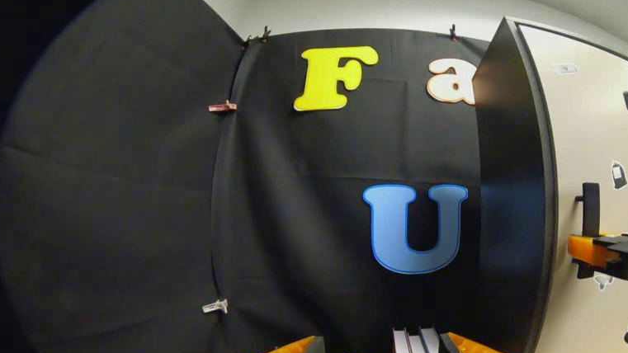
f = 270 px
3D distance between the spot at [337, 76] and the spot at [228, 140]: 457 millimetres.
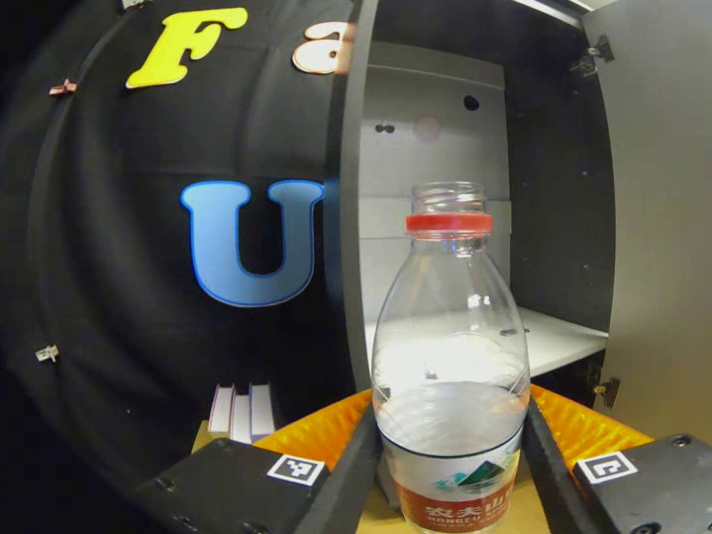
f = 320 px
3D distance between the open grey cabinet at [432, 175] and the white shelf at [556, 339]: 392 millimetres.
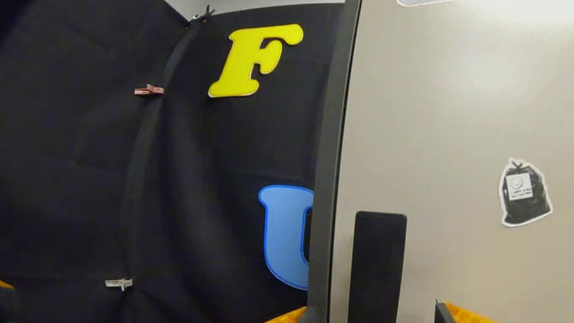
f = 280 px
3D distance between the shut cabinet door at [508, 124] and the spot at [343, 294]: 180 millimetres.
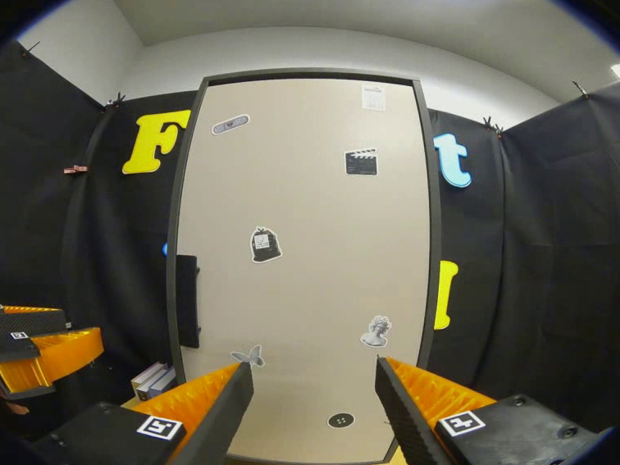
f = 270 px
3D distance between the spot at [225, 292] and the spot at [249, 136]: 252 millimetres.
